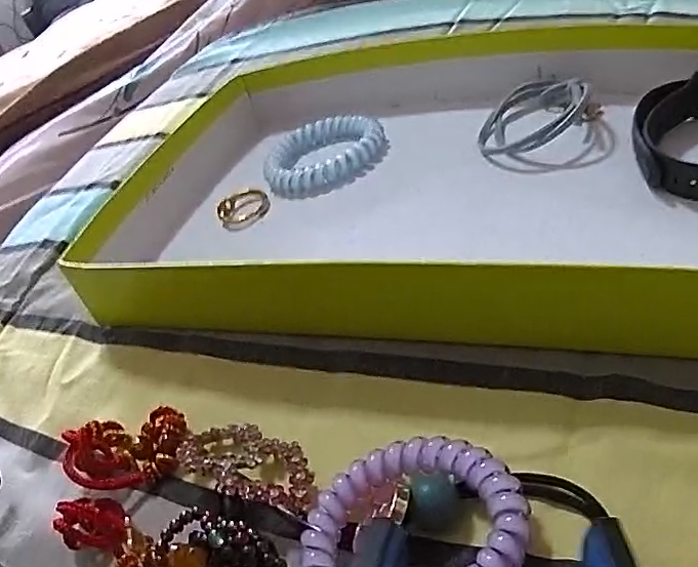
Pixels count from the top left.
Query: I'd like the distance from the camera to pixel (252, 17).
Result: 69.3 centimeters
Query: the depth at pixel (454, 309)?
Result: 16.1 centimeters
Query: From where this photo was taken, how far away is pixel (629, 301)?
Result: 13.6 centimeters
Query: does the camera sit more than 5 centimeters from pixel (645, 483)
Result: yes
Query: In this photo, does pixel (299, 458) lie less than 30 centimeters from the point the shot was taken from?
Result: yes
